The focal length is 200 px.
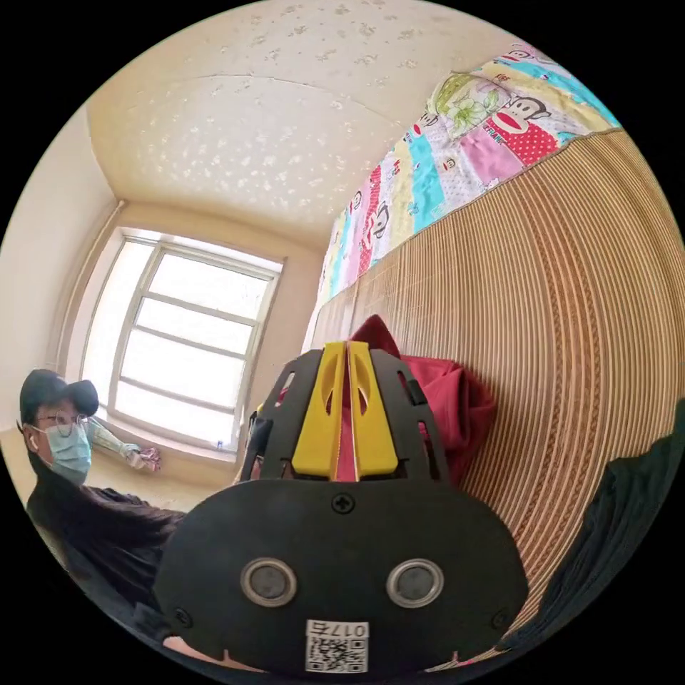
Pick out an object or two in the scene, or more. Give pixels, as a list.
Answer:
- red long sleeve (449, 407)

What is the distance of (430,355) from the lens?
433 mm

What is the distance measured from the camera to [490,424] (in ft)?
0.885

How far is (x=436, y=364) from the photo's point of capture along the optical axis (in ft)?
1.255

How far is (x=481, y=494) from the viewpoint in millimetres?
235
